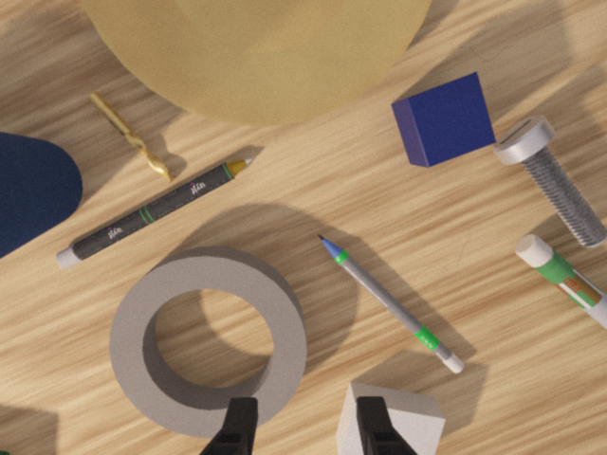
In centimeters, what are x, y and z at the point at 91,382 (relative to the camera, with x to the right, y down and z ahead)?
(-13.7, 10.0, 28.1)

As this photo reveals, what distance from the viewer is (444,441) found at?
0.295m

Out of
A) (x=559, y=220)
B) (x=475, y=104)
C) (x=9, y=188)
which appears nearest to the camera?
(x=9, y=188)

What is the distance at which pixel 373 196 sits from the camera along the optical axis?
26.1 cm

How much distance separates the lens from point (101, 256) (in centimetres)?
26.4

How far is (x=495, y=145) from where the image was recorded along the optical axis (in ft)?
0.805

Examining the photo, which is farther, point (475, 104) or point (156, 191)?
point (156, 191)

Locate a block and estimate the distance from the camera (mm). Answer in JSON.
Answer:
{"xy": [405, 416], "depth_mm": 264}

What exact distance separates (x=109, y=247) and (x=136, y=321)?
0.049 meters

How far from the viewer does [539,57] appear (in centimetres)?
24.7

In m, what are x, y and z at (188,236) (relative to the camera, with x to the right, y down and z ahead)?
(-0.070, 0.005, 0.263)

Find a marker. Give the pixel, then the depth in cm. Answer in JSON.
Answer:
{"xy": [563, 277], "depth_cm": 25.7}

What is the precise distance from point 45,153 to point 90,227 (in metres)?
0.053

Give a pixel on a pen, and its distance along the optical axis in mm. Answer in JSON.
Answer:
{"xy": [394, 305], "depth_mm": 266}

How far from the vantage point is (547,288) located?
0.275 m

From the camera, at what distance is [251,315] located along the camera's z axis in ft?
0.899

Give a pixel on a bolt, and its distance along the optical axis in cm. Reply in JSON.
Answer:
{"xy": [550, 176], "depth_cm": 23.9}

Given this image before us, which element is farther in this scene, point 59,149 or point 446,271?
point 446,271

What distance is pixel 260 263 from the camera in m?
0.258

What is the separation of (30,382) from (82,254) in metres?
0.100

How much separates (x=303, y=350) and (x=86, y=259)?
0.142 metres
